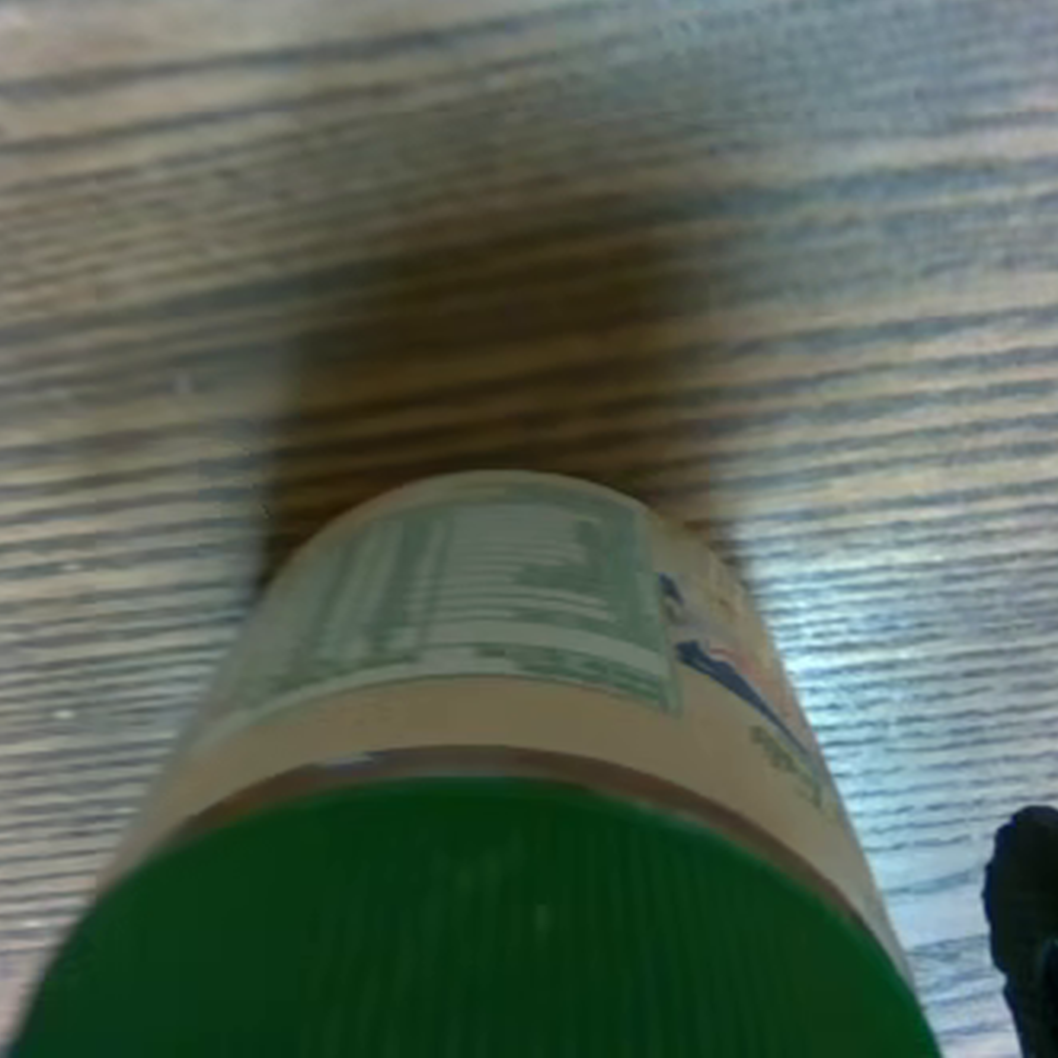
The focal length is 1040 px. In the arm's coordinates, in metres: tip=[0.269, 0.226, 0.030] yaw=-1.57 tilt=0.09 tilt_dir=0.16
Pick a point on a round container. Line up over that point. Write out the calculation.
Round container: at (493, 848)
Going straight down, the gripper lands at: (500, 653)
Offset right in the image ≈ 0.001 m
Offset up in the image ≈ 0.023 m (measured in the arm's xy plane; from this camera angle, the point appears below the landing spot)
Image right, in the arm's axes = (cos(yaw), sin(yaw)) = (cos(-1.57), sin(-1.57)) = (0.001, -1.000)
Image up, in the arm's axes = (-sin(yaw), cos(yaw)) = (1.000, 0.001)
Move = offset right × image right + offset up × image up = 0.001 × (0.001, -1.000) + 0.023 × (1.000, 0.001) = (0.023, -0.001) m
Target = tip + move = (0.269, 0.226) + (0.023, -0.001) = (0.292, 0.225) m
Length of the move = √(0.023² + (-0.001)²) = 0.023 m
Lined up to begin with (within 0.02 m)? 0.023 ≥ 0.02, so no
